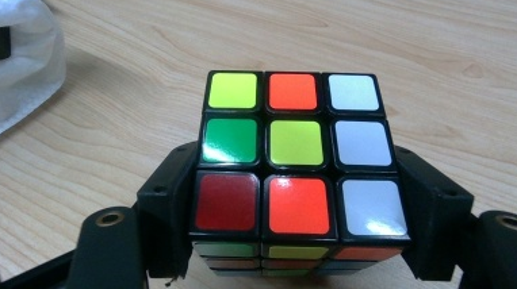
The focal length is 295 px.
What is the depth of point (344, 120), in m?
0.077
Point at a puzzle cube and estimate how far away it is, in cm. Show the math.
Pixel: (297, 150)
Edge pixels: (195, 173), (397, 173)
Size in the image = 397 - 195 = 202 px
True size ≈ 4.9 cm
Distance from the camera = focal length * true size / size in the image = 295 * 4.9 / 202 = 7.2 cm
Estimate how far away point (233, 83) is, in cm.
8.3
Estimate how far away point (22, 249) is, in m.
0.139
